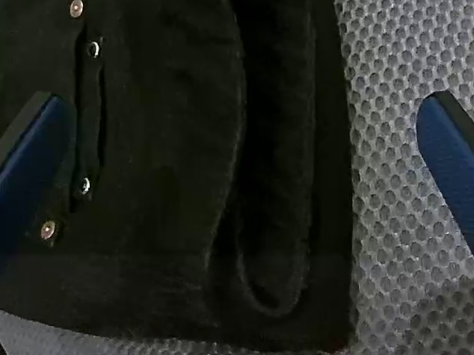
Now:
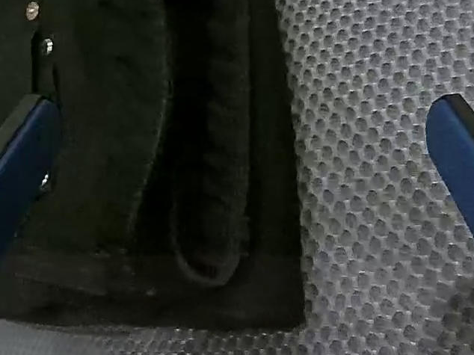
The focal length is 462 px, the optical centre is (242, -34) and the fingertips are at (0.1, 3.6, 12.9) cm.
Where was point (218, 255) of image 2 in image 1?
[281, 286]
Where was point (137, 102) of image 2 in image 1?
[203, 126]
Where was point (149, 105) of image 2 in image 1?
[219, 134]
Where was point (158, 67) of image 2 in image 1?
[233, 97]
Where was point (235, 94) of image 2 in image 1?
[301, 123]
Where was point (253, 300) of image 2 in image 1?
[304, 325]
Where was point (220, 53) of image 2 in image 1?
[288, 78]
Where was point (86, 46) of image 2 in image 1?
[137, 53]
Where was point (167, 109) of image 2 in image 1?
[240, 143]
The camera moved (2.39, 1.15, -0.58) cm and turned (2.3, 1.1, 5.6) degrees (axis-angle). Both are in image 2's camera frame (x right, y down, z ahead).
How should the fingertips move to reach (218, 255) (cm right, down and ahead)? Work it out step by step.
Same point in image 1: (281, 286)
Lens distortion: too large to triangulate
Depth by eye ≈ 11.6 cm
Right of the camera ≈ -0.7 cm
Down from the camera ≈ 8.5 cm
Offset = (right, down, depth) - fingertips = (-0.7, 8.5, 11.6) - (0.1, 3.6, 12.9) = (-0.8, 4.9, -1.3) cm
Between the fingers? no
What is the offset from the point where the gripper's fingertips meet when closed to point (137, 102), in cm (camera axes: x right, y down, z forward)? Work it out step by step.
Same point in image 1: (203, 126)
Lens distortion: small
With the camera's turn undone = (203, 126) rotated by (-2.3, -1.1, -5.6) degrees = (210, 151)
Disparity in x = 210 - 137 = 73 px
Pixels from centre = 210 - 242 = -32 px
Depth = (focal length * move right - pixels from centre * move ahead) / disparity = (462 * 2.39 - (-32) * (-0.58)) / 73 = (1104.18 - 18.56) / 73 = 1085.62 / 73 = 14.9 cm
Right of the camera ≈ -3.6 cm
Down from the camera ≈ 4.6 cm
Offset = (right, down, depth) - fingertips = (-3.6, 4.6, 14.9) - (0.1, 3.6, 12.9) = (-3.7, 1.0, 2.0) cm
Between the fingers? no
